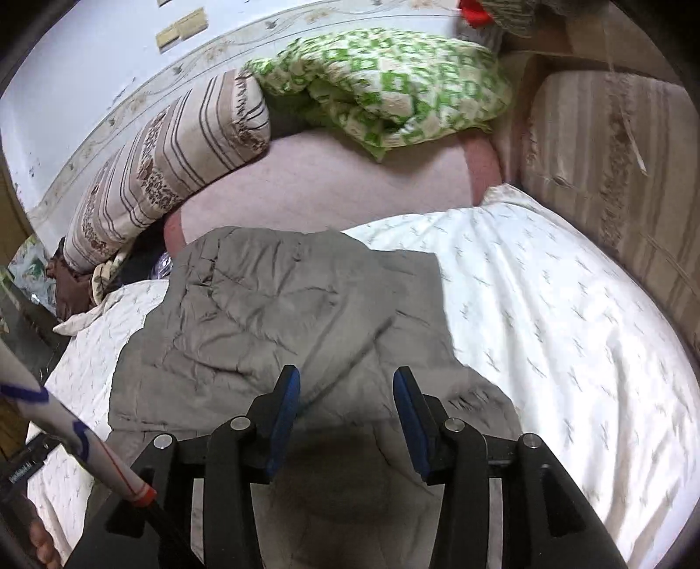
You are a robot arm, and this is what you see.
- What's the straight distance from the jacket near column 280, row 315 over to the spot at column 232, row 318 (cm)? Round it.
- 5 cm
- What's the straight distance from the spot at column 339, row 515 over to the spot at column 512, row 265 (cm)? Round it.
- 36 cm
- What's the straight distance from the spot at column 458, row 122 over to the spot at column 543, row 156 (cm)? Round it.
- 19 cm
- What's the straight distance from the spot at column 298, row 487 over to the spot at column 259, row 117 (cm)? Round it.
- 59 cm
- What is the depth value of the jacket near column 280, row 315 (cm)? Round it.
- 22 cm
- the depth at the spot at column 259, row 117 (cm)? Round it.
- 42 cm
